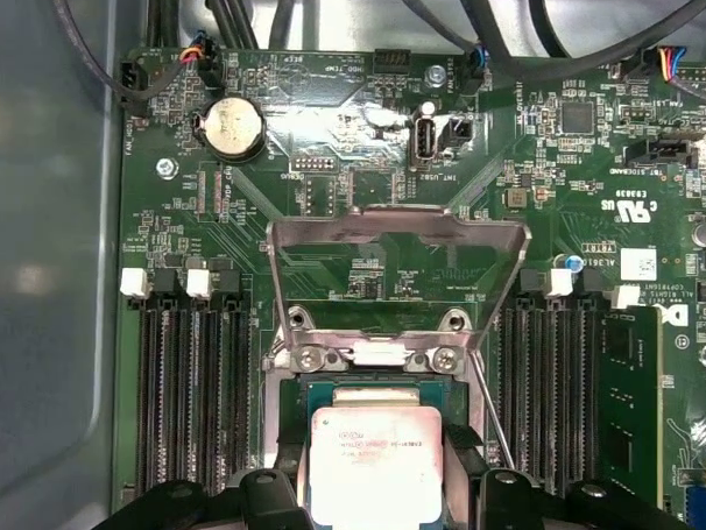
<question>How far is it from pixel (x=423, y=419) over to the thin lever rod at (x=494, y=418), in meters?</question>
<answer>0.03 m.</answer>
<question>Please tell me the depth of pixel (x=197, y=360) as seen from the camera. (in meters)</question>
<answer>0.16 m.</answer>
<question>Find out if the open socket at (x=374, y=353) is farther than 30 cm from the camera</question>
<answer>No.</answer>
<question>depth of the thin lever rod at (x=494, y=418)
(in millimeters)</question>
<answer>163 mm.</answer>
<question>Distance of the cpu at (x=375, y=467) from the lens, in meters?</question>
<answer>0.15 m.</answer>
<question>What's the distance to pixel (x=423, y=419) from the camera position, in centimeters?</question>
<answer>15 cm.</answer>
